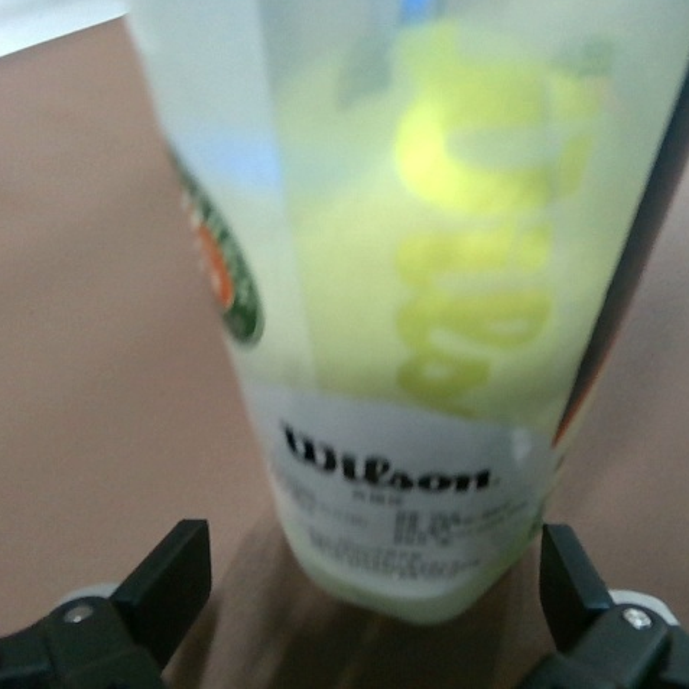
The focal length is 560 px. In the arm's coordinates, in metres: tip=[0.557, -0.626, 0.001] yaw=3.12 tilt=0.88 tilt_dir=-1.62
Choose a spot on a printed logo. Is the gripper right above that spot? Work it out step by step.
Printed logo: at (220, 249)
Where the gripper would land: (376, 560)
Error right in the image ≈ -0.020 m
Error up in the image ≈ -0.004 m
Image right, in the arm's axes = (cos(yaw), sin(yaw)) = (cos(3.12), sin(3.12)) = (-1.000, 0.022)
Image up, in the arm's axes = (-sin(yaw), cos(yaw)) = (-0.022, -1.000)
Move = error right × image right + error up × image up = -0.020 × (-1.000, 0.022) + (-0.004) × (-0.022, -1.000) = (0.020, 0.004) m
Target = tip + move = (0.557, -0.626) + (0.020, 0.004) = (0.577, -0.622) m
Length of the move = √(0.020² + 0.004²) = 0.02040 m
Lined up (within 0.02 m)? 0.02040 ≥ 0.02, so no
